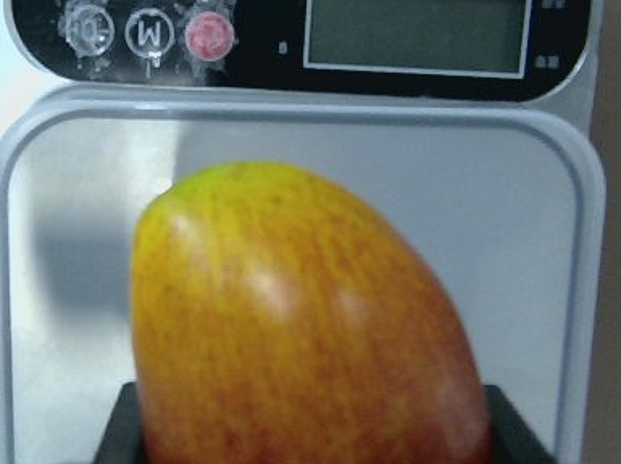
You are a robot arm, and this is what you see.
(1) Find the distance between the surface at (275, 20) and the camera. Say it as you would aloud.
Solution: Eighteen centimetres
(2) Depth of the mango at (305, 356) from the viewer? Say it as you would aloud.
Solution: Twelve centimetres
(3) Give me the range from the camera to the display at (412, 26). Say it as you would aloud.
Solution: Eighteen centimetres
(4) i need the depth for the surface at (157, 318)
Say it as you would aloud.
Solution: Thirteen centimetres
